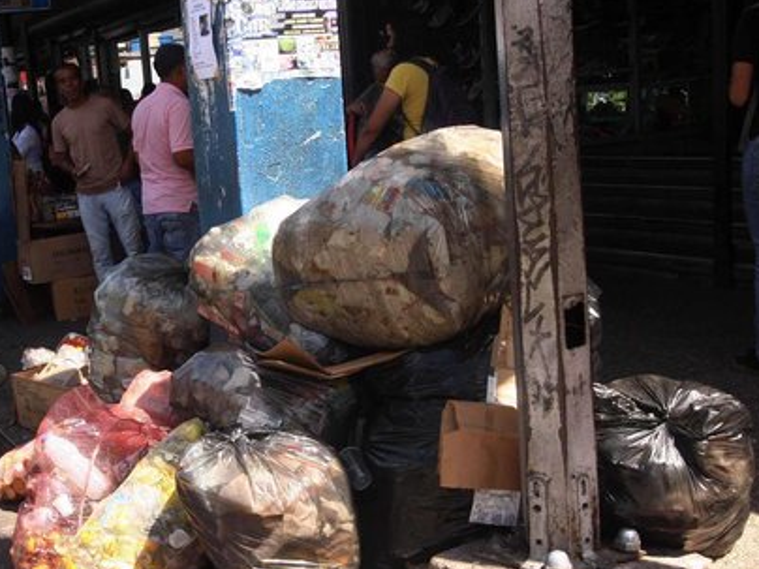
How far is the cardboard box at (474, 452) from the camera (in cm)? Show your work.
Endpoints: (479, 402), (479, 490)
Actual size ≈ 25.8 cm
Size in pixels = 490 - 402 = 88 px
Focal length ≈ 1190 px
Depth = focal length × actual size / size in pixels = 1190 × 25.8 / 88 = 348.9 cm
